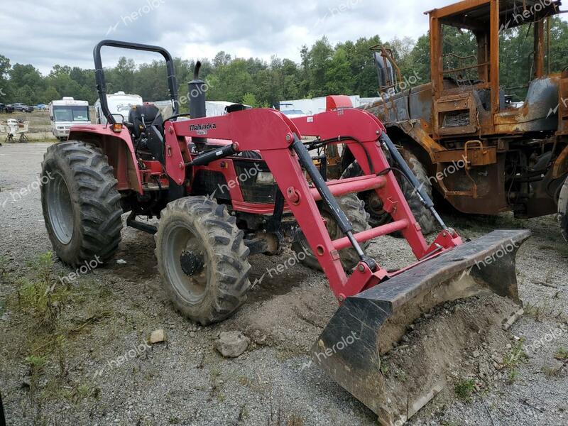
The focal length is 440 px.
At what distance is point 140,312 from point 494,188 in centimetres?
450

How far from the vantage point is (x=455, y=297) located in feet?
10.4

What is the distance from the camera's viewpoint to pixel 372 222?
249 inches

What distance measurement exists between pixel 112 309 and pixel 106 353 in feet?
2.47

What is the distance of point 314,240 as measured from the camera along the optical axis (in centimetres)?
288

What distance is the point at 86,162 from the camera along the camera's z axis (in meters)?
4.17

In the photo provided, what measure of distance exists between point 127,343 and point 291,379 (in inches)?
50.5

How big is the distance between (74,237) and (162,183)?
1001 mm

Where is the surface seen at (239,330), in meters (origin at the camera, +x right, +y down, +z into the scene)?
(-0.34, 0.89, 3.31)

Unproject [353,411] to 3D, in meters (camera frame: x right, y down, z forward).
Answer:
(0.39, 1.10, 2.43)

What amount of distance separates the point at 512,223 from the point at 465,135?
1.71 metres

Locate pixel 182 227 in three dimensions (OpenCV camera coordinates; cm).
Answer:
(-82, 12, 350)

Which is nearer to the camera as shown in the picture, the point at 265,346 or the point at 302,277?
the point at 265,346

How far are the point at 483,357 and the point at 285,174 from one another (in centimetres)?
177

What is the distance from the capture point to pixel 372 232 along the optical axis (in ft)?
10.4

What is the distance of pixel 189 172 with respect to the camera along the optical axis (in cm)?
410

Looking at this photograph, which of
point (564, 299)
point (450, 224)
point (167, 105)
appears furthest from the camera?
point (450, 224)

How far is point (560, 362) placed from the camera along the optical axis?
288 cm

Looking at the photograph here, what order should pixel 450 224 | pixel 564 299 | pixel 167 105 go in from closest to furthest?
1. pixel 564 299
2. pixel 167 105
3. pixel 450 224

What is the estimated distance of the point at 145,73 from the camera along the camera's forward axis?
4416 centimetres

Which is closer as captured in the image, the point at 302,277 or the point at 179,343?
the point at 179,343

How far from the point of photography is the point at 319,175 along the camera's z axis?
2902mm

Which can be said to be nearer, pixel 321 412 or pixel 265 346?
pixel 321 412
